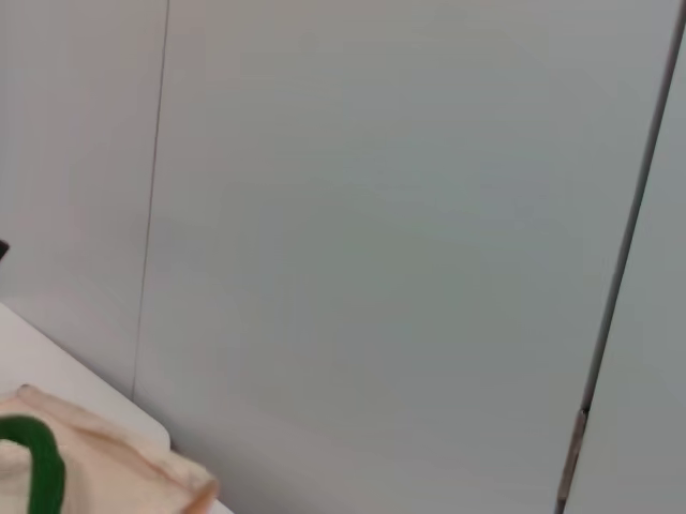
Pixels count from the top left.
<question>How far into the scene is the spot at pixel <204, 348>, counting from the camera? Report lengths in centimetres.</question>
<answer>51.2cm</answer>
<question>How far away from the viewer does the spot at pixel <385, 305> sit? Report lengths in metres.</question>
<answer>0.386m</answer>
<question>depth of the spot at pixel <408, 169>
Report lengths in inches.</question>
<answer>14.3in</answer>
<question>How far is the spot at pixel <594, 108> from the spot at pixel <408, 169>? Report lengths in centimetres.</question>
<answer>10.6cm</answer>
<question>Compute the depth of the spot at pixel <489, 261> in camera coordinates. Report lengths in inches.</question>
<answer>13.2in</answer>
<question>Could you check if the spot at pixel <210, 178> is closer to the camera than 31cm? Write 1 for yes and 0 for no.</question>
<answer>0</answer>
